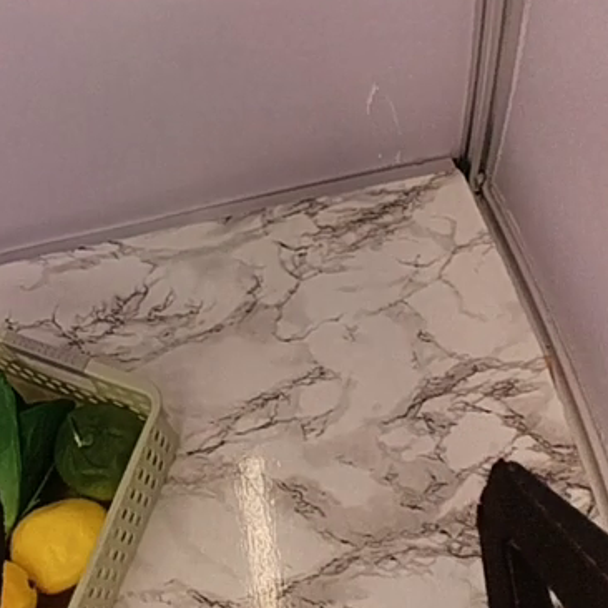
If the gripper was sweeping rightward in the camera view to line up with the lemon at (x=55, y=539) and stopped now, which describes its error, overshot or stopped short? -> overshot
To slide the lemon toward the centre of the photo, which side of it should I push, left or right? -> left
